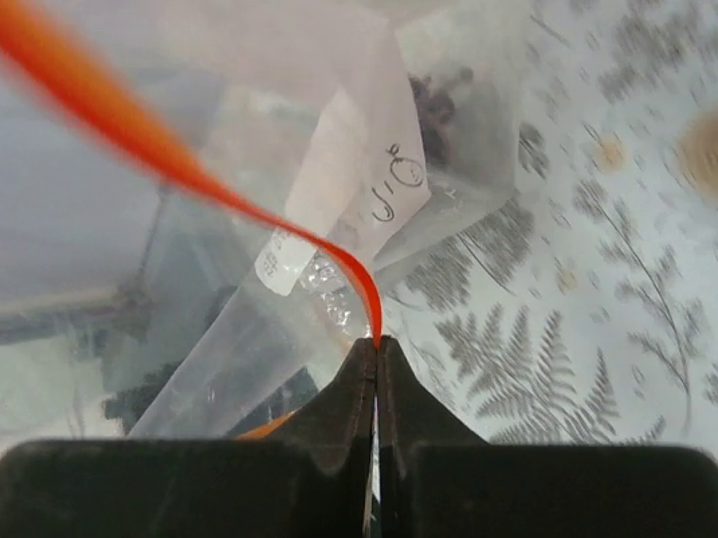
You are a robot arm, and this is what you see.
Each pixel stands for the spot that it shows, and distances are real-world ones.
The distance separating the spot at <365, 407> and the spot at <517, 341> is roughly 228 mm.
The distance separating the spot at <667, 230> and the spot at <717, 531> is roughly 242 mm.
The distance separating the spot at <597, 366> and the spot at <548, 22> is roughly 180 mm.
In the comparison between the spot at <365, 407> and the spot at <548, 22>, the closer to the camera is the spot at <365, 407>.
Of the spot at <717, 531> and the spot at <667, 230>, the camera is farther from the spot at <667, 230>.
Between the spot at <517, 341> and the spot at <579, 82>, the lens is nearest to the spot at <579, 82>.
